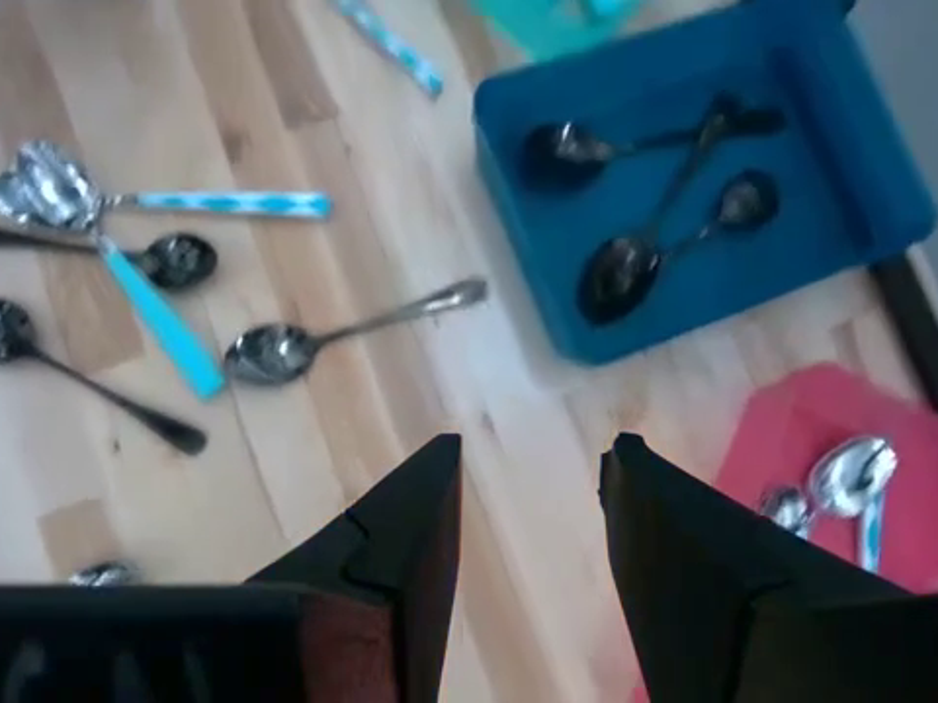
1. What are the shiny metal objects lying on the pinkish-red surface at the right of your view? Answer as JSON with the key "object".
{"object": "spoons"}
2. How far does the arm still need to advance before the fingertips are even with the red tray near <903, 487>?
0.277 m
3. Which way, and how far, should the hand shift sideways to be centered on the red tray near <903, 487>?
right 0.286 m
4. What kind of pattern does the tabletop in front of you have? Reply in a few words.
wood grain in light and darker strips
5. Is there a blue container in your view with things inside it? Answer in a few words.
Yes, there is.
